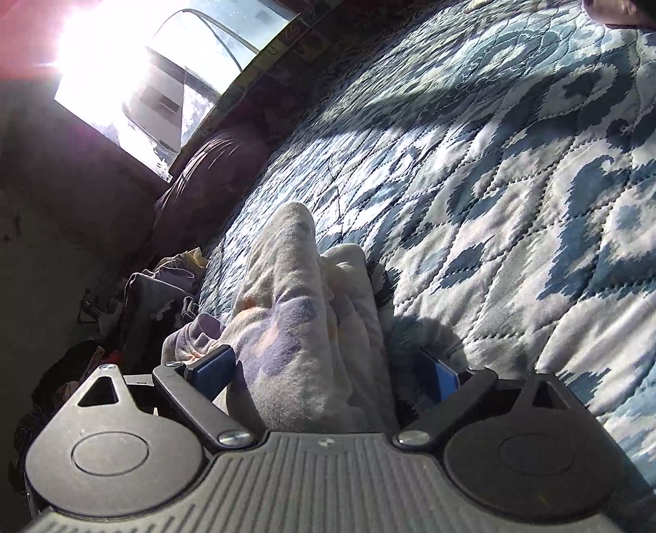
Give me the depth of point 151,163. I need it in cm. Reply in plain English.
Point 151,163 appears at a camera distance of 163.4 cm.
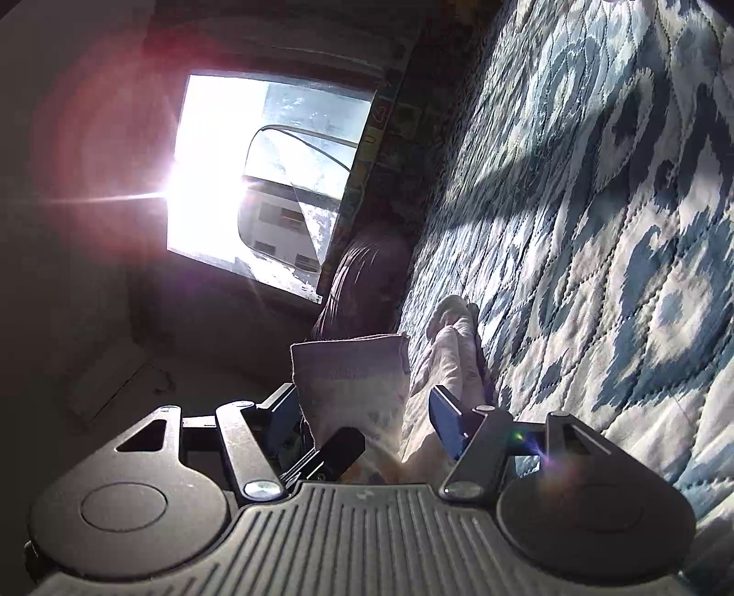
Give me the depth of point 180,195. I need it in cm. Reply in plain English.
Point 180,195 appears at a camera distance of 201.7 cm.
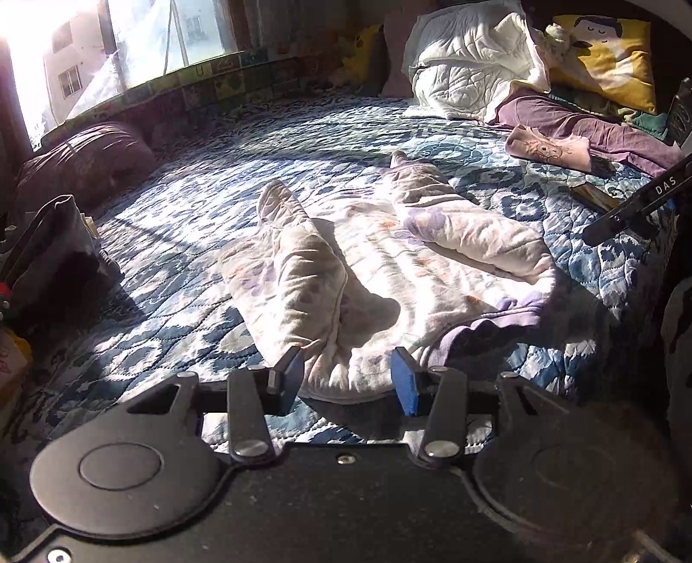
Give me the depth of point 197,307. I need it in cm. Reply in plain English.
Point 197,307 appears at a camera distance of 34.4 cm.
